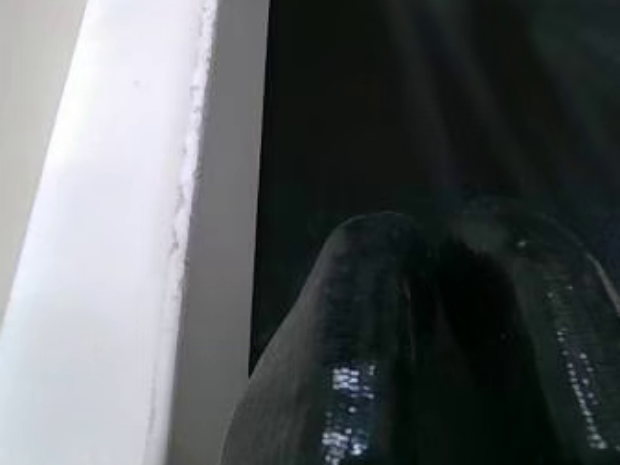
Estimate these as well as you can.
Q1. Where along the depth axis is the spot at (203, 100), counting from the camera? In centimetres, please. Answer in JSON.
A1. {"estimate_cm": 11.4}

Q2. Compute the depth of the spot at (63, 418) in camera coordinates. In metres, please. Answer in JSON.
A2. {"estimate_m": 0.125}

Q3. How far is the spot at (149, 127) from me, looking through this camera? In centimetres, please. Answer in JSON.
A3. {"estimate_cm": 15.7}

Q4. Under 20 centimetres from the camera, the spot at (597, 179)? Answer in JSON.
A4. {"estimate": true}

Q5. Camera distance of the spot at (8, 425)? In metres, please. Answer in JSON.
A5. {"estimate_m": 0.127}

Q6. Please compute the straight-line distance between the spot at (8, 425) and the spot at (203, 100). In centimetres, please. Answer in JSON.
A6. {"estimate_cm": 6.2}

